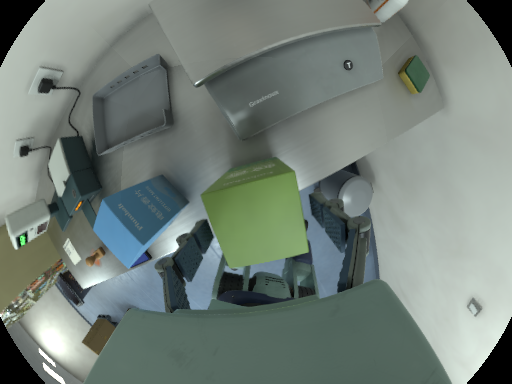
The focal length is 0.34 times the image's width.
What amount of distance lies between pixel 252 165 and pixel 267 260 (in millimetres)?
141

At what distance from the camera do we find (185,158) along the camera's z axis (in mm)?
296

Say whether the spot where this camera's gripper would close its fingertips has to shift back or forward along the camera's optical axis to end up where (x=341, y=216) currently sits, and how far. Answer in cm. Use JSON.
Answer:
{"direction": "back", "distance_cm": 5.8}

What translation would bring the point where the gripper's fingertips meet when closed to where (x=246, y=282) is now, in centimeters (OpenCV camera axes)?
(-3.1, 23.8, 29.1)

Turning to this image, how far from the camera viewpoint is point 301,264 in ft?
1.906

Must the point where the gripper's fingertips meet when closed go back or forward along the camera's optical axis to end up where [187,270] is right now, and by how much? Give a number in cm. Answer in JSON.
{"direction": "back", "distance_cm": 5.1}

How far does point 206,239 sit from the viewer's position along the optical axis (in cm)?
16.6

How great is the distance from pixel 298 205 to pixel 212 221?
79mm

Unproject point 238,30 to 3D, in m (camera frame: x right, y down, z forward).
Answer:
(-0.022, -0.200, 0.145)

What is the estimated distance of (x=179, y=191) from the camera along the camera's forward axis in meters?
0.314

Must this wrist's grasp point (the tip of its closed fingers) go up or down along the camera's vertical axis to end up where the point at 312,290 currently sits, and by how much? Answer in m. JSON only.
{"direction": "down", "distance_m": 0.303}

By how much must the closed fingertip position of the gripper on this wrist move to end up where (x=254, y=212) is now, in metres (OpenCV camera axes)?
(-0.004, -0.012, -0.018)

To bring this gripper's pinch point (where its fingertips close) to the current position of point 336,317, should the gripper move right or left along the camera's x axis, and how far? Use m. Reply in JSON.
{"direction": "right", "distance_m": 0.016}

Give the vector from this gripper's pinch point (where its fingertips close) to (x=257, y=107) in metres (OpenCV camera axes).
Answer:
(-0.001, -0.146, 0.050)

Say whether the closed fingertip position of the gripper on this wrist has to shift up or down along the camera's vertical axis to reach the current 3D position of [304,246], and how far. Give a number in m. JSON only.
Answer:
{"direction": "down", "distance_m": 0.024}

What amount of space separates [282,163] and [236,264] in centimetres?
12.2

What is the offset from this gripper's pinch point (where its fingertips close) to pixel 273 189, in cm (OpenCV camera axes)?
(1.2, -3.2, -2.4)

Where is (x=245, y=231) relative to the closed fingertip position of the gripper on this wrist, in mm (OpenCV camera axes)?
(-13, 6, -13)

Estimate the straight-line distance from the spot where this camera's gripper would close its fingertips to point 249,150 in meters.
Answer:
0.160

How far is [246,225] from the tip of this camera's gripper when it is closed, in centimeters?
1.9
